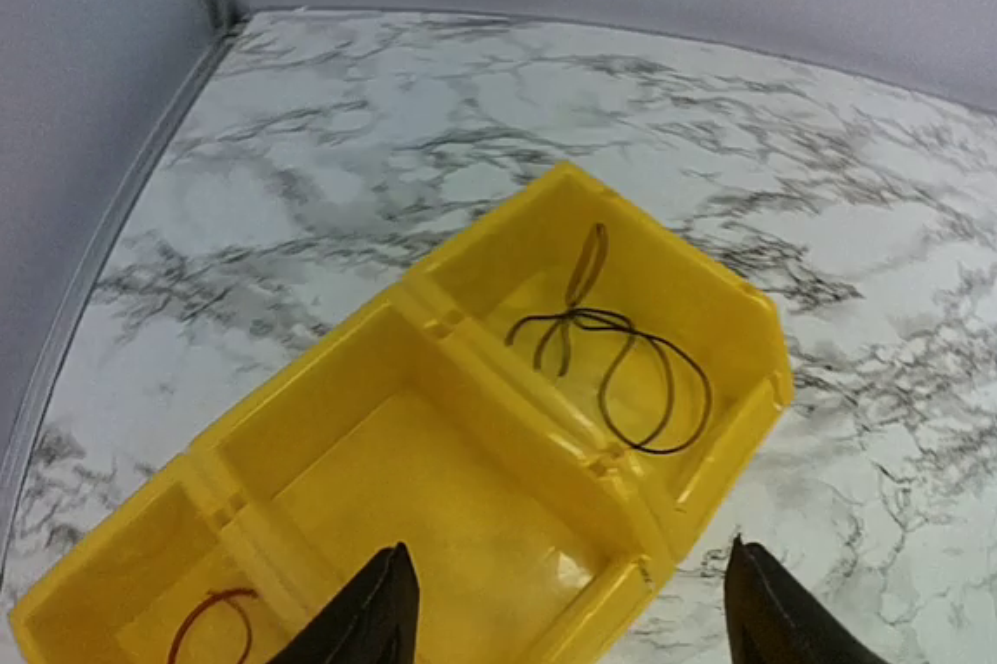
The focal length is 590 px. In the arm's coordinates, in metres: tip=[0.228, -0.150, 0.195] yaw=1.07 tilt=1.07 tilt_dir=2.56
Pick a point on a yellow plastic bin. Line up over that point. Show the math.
Yellow plastic bin: at (503, 271)
Going straight down, the gripper lands at: (513, 621)
Gap right in the image ≈ -0.013 m
Gap up in the image ≈ 0.181 m
Image right, in the arm's axes = (cos(yaw), sin(yaw)) = (cos(1.07), sin(1.07)) = (0.480, 0.877)
Image up, in the arm's axes = (-sin(yaw), cos(yaw)) = (-0.877, 0.480)
Move = gap right · image right + gap up · image up = -0.013 · (0.480, 0.877) + 0.181 · (-0.877, 0.480) = (-0.165, 0.075) m
Goal = tip + move = (0.228, -0.150) + (-0.165, 0.075) = (0.063, -0.075) m
Distance to move = √((-0.165)² + 0.075²) = 0.181 m
Already lined up (within 0.02 m)? 0.181 ≥ 0.02, so no
